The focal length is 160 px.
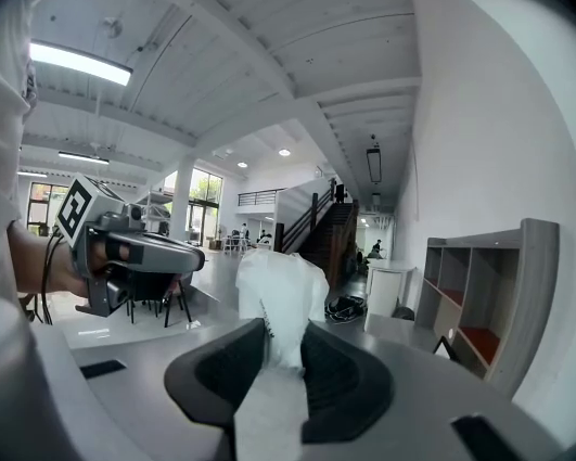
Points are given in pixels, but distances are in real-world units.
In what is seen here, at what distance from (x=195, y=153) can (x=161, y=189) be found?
3.562 meters

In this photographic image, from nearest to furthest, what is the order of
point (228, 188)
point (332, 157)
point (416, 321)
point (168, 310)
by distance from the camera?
point (416, 321) → point (168, 310) → point (332, 157) → point (228, 188)

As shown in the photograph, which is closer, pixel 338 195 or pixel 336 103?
pixel 336 103

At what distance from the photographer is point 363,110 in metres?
1.721

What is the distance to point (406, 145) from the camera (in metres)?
2.207

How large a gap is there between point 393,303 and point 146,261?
194.4 cm

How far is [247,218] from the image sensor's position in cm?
689.9

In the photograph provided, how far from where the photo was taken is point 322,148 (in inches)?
96.70

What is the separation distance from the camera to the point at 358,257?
5.207 meters

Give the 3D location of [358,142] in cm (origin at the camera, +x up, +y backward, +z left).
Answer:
(146.6, -244.2, -116.8)

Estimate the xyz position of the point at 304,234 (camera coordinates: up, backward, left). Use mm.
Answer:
(-134, -5144, -513)

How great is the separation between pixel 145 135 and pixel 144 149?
2.253 feet

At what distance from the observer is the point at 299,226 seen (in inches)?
194.86

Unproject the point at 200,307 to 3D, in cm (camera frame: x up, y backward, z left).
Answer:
(-125.6, -233.7, 144.3)

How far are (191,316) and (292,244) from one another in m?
3.114

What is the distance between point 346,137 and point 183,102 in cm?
243.9

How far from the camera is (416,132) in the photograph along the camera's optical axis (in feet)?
5.202

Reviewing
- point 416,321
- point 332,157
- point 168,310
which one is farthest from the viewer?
point 332,157

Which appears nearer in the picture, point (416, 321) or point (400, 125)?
point (416, 321)

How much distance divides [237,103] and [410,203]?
293.0cm

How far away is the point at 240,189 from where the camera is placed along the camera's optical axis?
662.0 cm

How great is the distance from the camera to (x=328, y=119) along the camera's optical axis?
2030 millimetres

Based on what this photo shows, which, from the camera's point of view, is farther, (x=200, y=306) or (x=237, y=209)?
(x=237, y=209)
